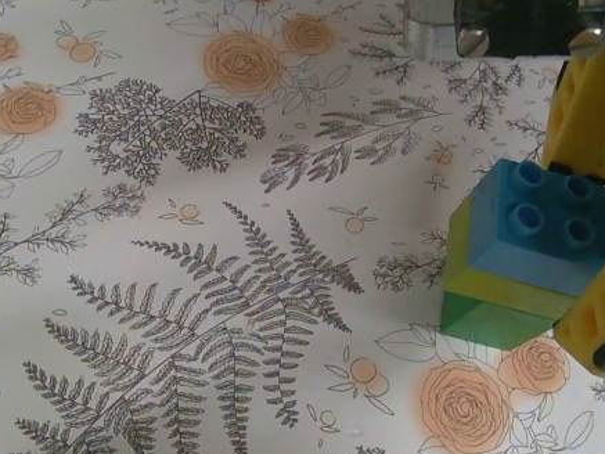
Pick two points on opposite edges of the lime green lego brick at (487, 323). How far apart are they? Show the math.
Physical span ≈ 3.5 cm
Edge pixels: (442, 312), (535, 336)
Apparent span = sqrt((535 - 442)^2 + (336 - 312)^2) = 96 px
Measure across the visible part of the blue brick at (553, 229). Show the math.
Physical span ≈ 3.5 cm
Edge pixels: (538, 285), (568, 175)
Apparent span = sqrt((568 - 538)^2 + (285 - 175)^2) = 114 px
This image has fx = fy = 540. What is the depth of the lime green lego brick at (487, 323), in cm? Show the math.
Distance from the camera = focal length * physical span / apparent span = 540 * 3.5 / 96 = 19.7 cm
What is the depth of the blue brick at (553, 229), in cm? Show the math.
Distance from the camera = focal length * physical span / apparent span = 540 * 3.5 / 114 = 16.6 cm
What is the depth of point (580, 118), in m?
0.171
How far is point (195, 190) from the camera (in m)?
0.239
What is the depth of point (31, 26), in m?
0.262
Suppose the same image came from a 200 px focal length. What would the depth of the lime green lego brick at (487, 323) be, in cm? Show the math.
Distance from the camera = focal length * physical span / apparent span = 200 * 3.5 / 96 = 7.3 cm
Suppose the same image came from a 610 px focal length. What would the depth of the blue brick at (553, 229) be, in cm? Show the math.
Distance from the camera = focal length * physical span / apparent span = 610 * 3.5 / 114 = 18.7 cm
